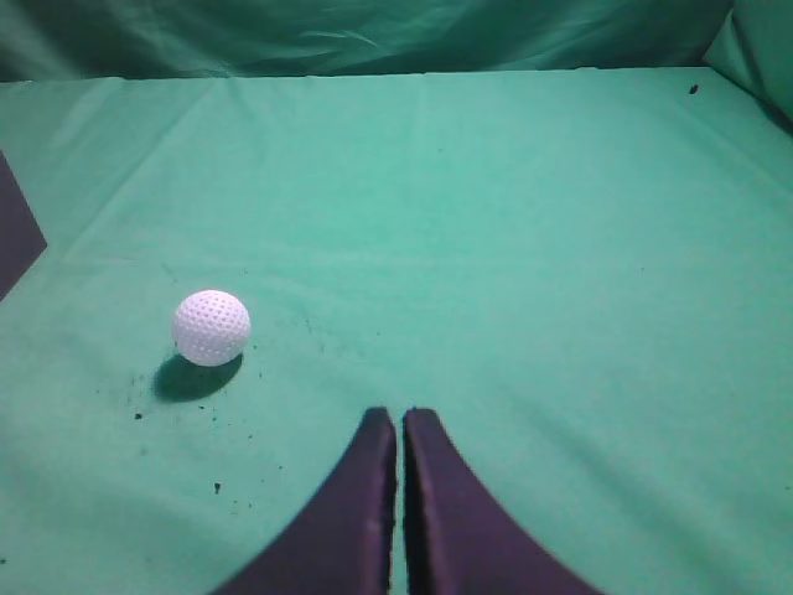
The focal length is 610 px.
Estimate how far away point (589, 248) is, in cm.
39.0
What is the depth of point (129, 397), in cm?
30.8
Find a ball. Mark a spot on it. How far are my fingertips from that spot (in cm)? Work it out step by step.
Where the fingertips would meet: pixel (393, 402), depth ≈ 12.1 cm
Ball: pixel (212, 327), depth ≈ 30.0 cm
Forward = object depth − fingertip depth = 30.0 − 12.1 = 17.9 cm
Right of the fingertips ≈ -9.1 cm
Down from the fingertips ≈ 0.0 cm
Total distance = √(forward² + right² + down²) = √(17.9² + (-9.1)² + 0.0²) = 20.1 cm
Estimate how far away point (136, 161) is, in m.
0.527
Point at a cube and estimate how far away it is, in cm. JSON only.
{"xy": [15, 242], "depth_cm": 39.6}
